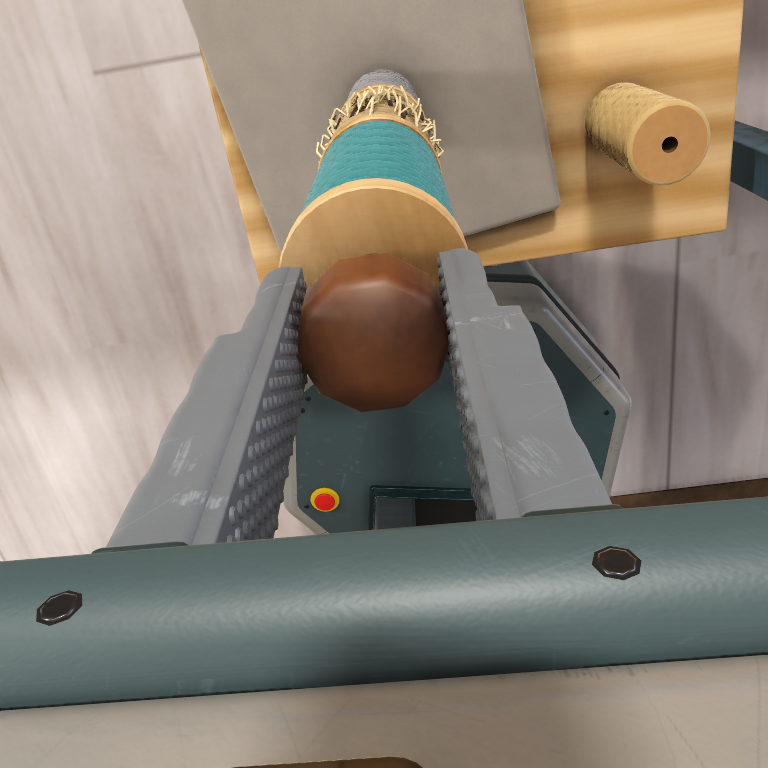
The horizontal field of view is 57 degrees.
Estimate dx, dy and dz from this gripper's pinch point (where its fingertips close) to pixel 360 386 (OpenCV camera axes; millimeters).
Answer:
(-3, 26, -32)

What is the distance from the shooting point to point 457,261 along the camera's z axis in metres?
0.188

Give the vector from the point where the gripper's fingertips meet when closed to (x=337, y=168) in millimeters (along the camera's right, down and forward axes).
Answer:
(-14, -50, 39)

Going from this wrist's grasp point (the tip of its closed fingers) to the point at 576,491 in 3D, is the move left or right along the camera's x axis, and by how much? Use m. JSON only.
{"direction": "right", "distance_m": 0.030}

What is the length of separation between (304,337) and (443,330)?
1.35 inches

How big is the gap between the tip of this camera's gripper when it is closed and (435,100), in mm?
417

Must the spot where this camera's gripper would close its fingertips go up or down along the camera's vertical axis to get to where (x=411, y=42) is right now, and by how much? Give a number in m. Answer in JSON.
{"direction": "up", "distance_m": 0.241}

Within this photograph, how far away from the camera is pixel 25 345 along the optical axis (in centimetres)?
131.8

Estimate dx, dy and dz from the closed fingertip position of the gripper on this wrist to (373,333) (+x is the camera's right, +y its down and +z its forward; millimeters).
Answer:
(0, 13, -39)

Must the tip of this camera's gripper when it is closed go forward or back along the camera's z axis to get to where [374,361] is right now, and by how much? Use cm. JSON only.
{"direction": "back", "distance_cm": 3.5}

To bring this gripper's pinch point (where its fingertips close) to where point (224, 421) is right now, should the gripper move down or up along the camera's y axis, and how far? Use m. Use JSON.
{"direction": "down", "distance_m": 0.032}

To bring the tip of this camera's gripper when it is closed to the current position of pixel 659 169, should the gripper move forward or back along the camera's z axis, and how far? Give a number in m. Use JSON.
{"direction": "forward", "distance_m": 0.294}

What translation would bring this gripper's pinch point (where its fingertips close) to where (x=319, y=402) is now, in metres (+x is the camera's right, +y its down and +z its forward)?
(-0.096, 0.054, 0.867)

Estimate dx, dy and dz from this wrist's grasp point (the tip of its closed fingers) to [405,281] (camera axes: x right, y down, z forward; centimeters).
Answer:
(0.8, 0.1, -3.7)

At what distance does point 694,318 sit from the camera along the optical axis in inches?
50.64

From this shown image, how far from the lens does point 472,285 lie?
172 millimetres

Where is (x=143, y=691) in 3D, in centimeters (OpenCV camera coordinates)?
(-2.2, 2.9, 6.5)

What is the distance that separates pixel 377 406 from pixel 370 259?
0.038 meters

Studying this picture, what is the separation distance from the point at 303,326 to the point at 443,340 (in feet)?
0.114

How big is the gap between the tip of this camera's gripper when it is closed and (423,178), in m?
0.055
